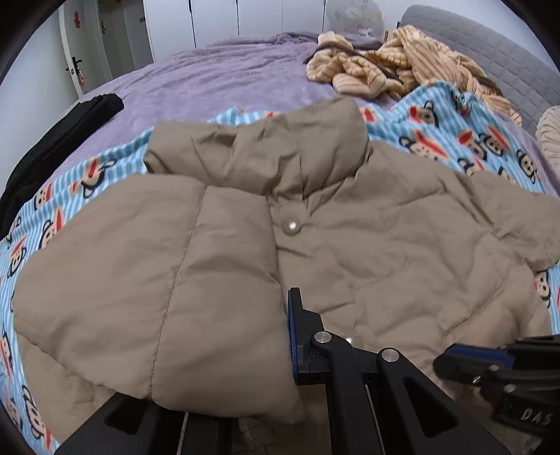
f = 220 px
[request] Which of the point at 309,326 and the point at 249,122 is the camera farther from? Return JSON.
[reply] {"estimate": "point at 249,122"}
[request] Work out how far the point at 249,122 is from the point at 177,354. I need it in inches. Return JSON.
[reply] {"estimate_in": 12}
[request] Let me know the depth of the point at 348,236. I need it in inches. Return JSON.
[reply] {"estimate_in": 7}
[request] Need the closer of the point at 450,141 and the point at 177,354 to the camera. Return JSON.
[reply] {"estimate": "point at 177,354"}
[request] nearer the camera? the point at 284,226 or the point at 366,80
Return JSON.
[reply] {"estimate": "point at 284,226"}
